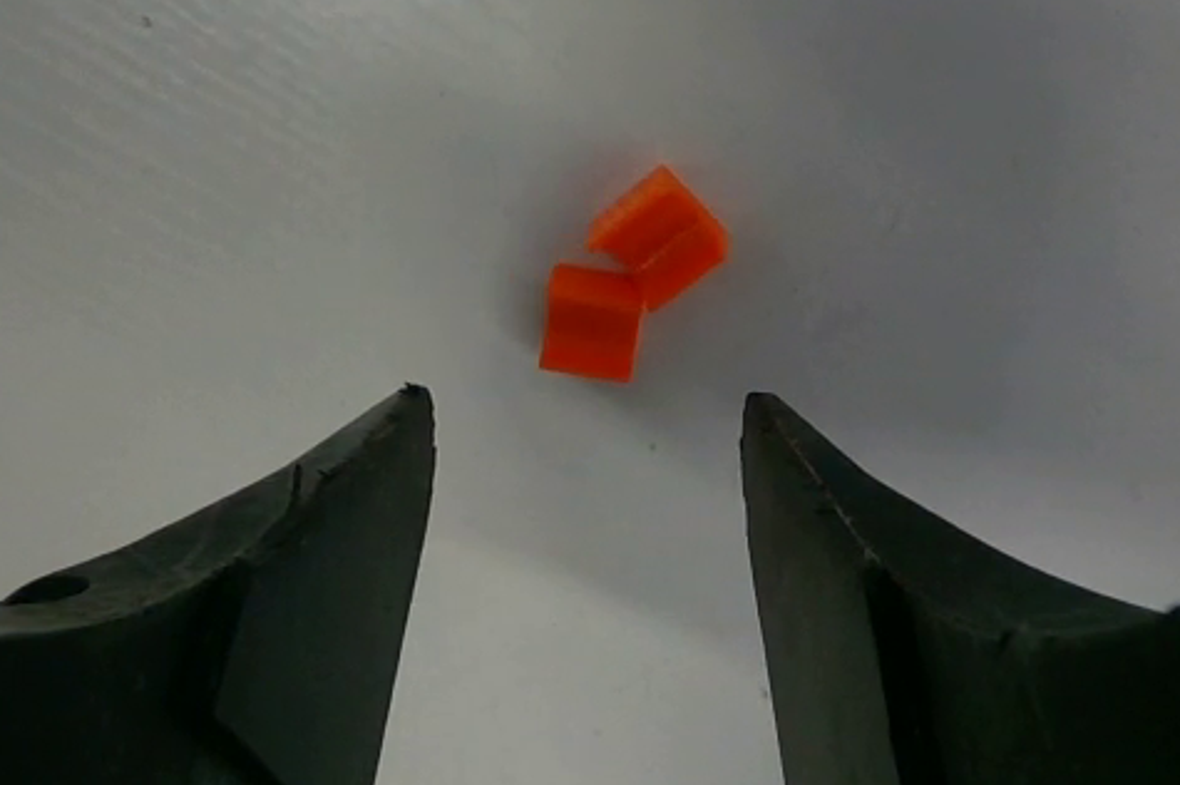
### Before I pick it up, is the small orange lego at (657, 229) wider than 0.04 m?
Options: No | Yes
No

